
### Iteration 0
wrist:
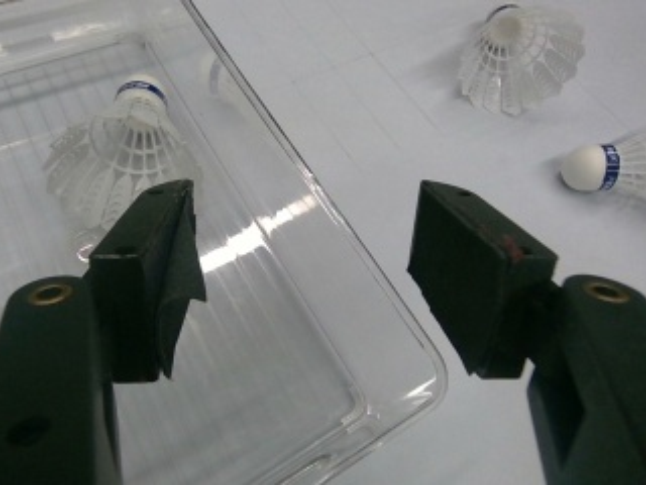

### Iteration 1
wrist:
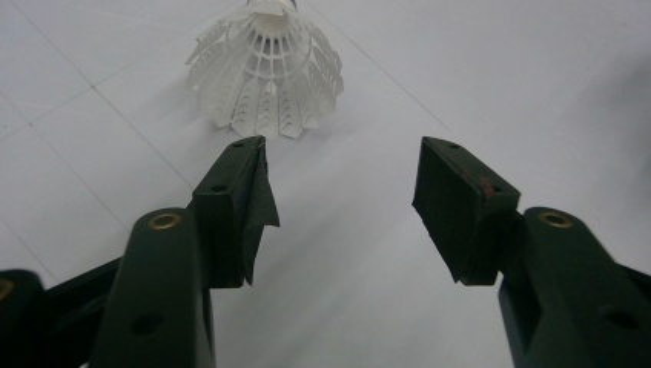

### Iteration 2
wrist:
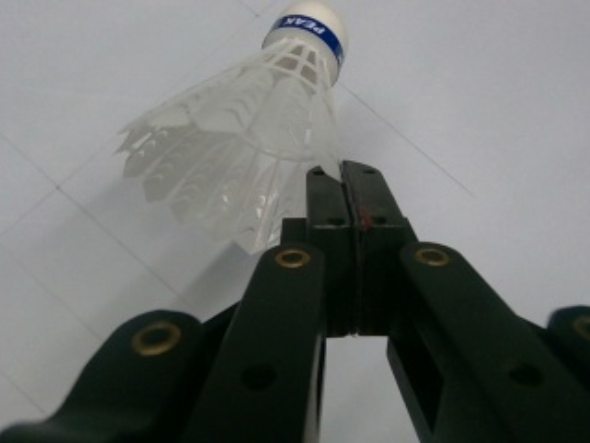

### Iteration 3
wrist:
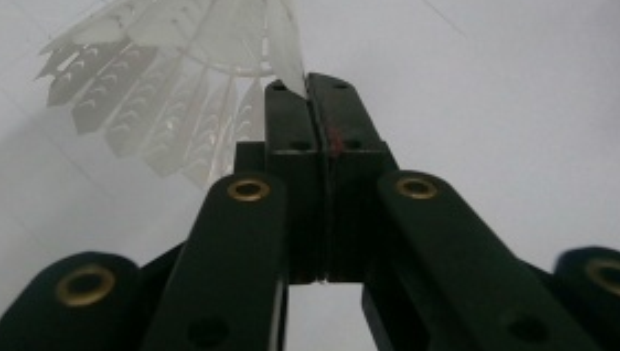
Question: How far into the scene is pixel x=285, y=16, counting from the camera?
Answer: 0.117 metres

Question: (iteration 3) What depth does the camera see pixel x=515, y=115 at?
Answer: 0.243 metres

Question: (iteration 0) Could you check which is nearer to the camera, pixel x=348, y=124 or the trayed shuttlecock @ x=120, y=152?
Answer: the trayed shuttlecock @ x=120, y=152

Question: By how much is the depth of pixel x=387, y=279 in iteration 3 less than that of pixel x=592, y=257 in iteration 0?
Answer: 0.170 metres

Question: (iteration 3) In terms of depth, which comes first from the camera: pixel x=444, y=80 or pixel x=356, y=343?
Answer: pixel x=356, y=343

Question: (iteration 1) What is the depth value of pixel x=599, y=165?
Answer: 0.194 metres

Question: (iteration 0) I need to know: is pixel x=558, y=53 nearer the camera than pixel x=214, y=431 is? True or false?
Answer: false

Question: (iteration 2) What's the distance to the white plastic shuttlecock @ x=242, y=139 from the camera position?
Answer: 0.120 metres

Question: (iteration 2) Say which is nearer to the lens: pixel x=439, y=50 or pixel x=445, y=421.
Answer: pixel x=445, y=421

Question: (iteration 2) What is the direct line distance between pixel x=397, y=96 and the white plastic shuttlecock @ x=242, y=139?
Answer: 0.103 metres

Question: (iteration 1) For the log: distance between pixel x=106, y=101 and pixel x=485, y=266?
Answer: 0.170 metres

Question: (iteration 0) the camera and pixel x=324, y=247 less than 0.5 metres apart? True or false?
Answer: true

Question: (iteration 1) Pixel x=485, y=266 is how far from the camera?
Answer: 0.084 metres

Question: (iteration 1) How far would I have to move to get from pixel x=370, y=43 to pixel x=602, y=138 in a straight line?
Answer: 0.152 metres

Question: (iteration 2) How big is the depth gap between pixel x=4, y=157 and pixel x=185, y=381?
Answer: 0.114 metres

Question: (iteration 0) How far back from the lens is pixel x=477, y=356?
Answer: 0.092 metres

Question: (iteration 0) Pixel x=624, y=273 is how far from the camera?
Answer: 0.249 metres

